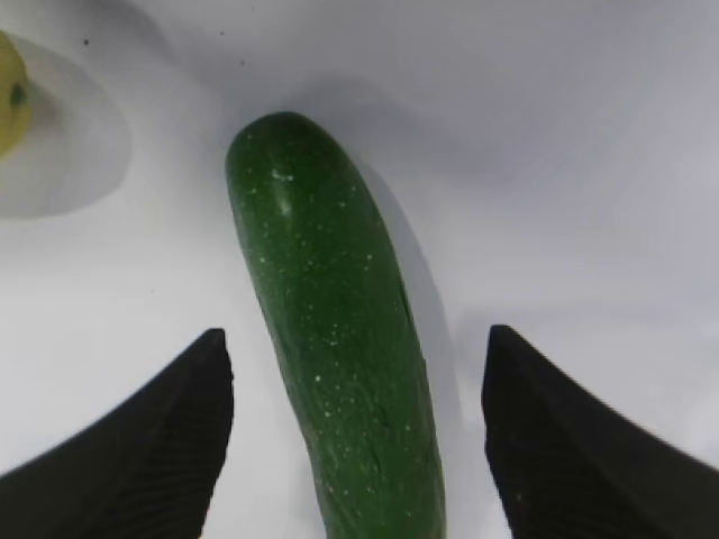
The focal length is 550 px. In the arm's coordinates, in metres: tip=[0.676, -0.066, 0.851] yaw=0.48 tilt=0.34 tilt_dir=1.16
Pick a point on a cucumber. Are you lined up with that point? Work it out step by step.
Cucumber: at (337, 326)
Where the gripper would land: (331, 327)
Offset right in the picture ≈ 0.001 m
Offset up in the picture ≈ 0.000 m
Picture right, in the arm's axes = (cos(yaw), sin(yaw)) = (cos(0.48), sin(0.48)) = (0.887, 0.462)
Picture up, in the arm's axes = (-sin(yaw), cos(yaw)) = (-0.462, 0.887)
Move = offset right × picture right + offset up × picture up = 0.001 × (0.887, 0.462) + 0.000 × (-0.462, 0.887) = (0.001, 0.000) m
New position = tip + move = (0.676, -0.066) + (0.001, 0.000) = (0.677, -0.066) m
Length of the move = √(0.001² + 0.000²) = 0.001 m
Lined up (within 0.02 m)? 0.001 < 0.02, so yes
